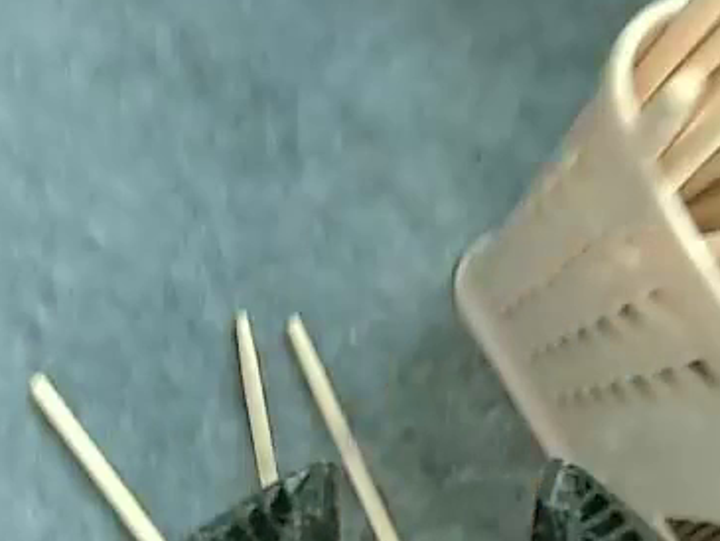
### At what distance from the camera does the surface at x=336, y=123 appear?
314 mm

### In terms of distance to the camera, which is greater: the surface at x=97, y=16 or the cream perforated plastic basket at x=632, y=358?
the surface at x=97, y=16

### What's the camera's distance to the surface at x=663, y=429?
203 mm

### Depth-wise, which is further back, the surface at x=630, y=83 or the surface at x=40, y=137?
the surface at x=40, y=137

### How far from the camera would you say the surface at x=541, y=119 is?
321 mm

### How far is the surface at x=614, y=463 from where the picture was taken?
246 mm

